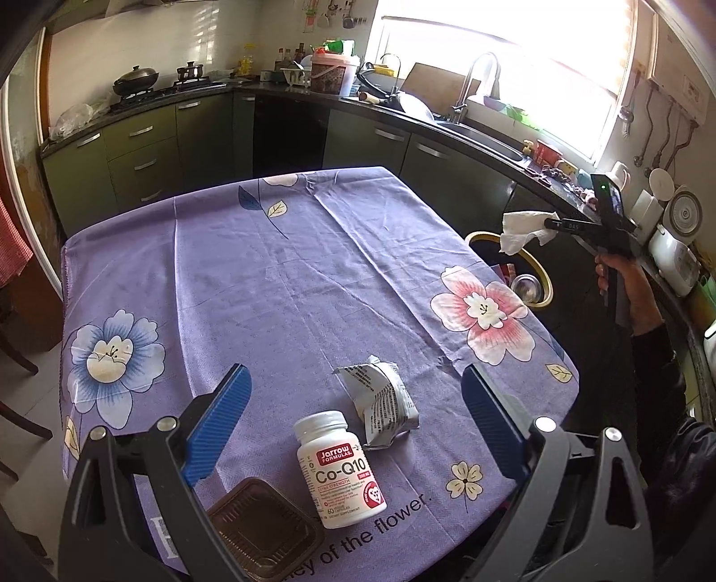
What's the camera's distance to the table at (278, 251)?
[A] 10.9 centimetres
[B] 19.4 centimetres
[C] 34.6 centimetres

[C]

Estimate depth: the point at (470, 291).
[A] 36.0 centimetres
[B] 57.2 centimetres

[A]

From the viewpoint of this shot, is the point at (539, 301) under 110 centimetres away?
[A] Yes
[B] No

[A]

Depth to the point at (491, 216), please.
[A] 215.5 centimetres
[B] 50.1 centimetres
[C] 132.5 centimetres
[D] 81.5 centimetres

[D]

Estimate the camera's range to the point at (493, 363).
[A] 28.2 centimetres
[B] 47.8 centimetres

[A]

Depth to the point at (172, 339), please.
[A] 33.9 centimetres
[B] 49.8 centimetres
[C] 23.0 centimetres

[C]

